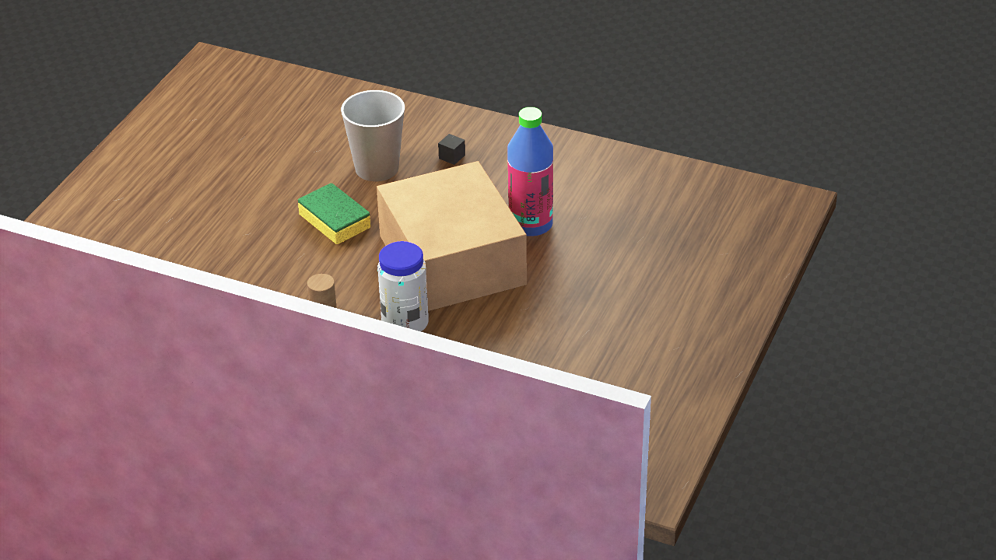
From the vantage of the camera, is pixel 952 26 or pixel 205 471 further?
pixel 952 26

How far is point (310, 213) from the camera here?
2.71 m

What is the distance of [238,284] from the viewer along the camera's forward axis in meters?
2.08

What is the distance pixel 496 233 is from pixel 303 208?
1.039ft

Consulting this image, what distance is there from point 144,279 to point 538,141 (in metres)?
0.69

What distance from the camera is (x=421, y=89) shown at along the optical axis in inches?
165.05

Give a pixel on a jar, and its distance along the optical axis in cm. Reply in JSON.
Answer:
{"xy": [403, 285], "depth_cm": 247.3}

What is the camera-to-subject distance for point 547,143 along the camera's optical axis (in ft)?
8.59

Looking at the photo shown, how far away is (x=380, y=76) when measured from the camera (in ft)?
13.88

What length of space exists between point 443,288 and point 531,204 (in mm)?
191

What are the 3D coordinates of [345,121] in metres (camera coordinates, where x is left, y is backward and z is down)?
(0.215, -2.735, -0.223)

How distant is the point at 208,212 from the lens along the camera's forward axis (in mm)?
2744

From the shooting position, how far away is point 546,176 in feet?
8.65

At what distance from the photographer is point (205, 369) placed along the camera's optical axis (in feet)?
7.09

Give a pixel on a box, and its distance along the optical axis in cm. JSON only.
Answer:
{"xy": [456, 232], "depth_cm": 256.0}

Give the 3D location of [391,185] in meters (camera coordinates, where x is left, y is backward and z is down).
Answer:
(0.145, -2.641, -0.129)

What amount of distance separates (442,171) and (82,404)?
62.8 centimetres

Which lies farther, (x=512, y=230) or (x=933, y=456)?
(x=933, y=456)

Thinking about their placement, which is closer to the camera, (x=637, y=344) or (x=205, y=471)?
(x=205, y=471)
